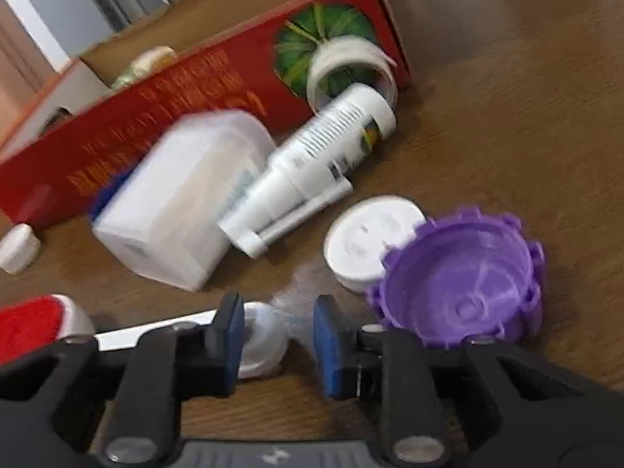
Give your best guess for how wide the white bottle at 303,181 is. 3.4 centimeters.
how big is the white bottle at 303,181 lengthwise 9.5 centimeters.
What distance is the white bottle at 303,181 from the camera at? 20.9 centimeters.
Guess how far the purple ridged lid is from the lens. 14.0 centimeters.
